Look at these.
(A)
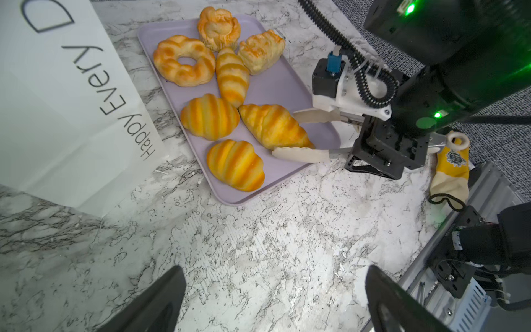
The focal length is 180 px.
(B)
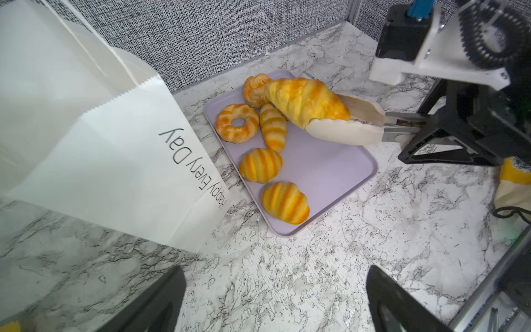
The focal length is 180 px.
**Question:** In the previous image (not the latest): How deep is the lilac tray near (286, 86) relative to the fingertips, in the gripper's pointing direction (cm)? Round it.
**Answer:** 38

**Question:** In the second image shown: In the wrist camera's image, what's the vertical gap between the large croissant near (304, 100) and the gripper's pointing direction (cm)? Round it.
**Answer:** up by 6

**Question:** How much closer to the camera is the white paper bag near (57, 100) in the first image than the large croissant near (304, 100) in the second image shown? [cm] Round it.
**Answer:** 11

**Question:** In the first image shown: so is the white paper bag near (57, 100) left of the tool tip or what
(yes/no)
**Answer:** yes

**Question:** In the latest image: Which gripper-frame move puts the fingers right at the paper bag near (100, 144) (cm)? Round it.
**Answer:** left by 12, up by 5 and forward by 6

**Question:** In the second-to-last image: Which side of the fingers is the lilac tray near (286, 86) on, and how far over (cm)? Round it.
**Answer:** right by 4

